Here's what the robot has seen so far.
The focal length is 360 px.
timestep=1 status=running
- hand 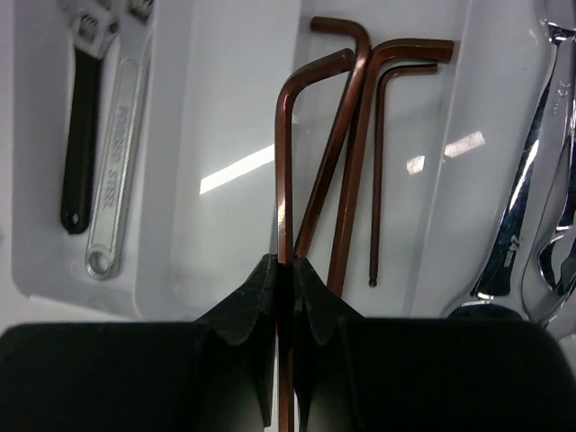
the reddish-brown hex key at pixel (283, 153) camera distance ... 141 millimeters.
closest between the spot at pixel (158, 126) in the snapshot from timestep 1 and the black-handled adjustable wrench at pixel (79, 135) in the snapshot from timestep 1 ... The spot at pixel (158, 126) in the snapshot from timestep 1.
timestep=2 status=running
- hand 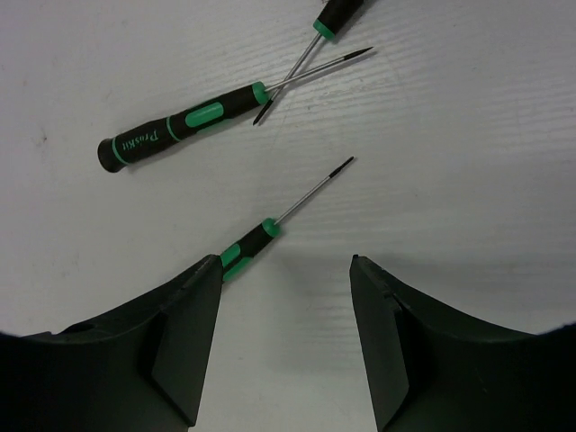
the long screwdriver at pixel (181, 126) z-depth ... 168 millimeters.
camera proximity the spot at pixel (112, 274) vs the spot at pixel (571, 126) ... The spot at pixel (571, 126).
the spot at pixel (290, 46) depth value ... 156 millimeters.
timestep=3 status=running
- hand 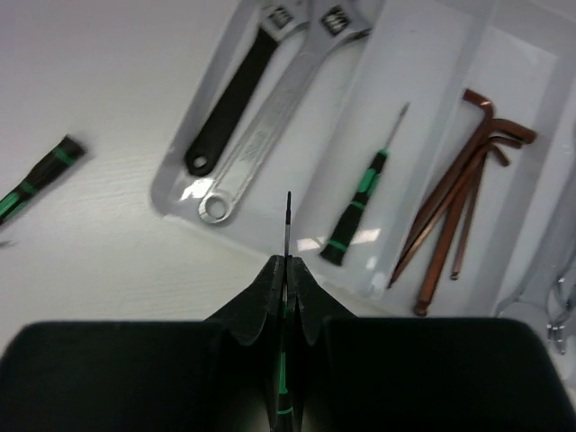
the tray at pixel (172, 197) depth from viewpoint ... 272 millimeters.
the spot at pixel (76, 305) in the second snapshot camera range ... 239 millimeters.
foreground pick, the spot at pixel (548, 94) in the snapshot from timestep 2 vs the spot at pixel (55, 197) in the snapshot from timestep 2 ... The spot at pixel (548, 94) in the snapshot from timestep 2.
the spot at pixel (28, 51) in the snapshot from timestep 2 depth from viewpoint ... 208 millimeters.
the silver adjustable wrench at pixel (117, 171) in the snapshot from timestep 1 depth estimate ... 246 millimeters.
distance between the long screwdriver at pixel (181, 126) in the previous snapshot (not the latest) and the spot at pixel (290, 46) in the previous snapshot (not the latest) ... 62 millimeters.
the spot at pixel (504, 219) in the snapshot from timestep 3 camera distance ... 288 millimeters.
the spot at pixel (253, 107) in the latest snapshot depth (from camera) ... 284 millimeters.
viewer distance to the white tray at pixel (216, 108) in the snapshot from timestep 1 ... 226 millimeters.
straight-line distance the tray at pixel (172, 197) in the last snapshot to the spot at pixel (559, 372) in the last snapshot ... 331 millimeters.
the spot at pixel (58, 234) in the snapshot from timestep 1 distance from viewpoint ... 265 millimeters.
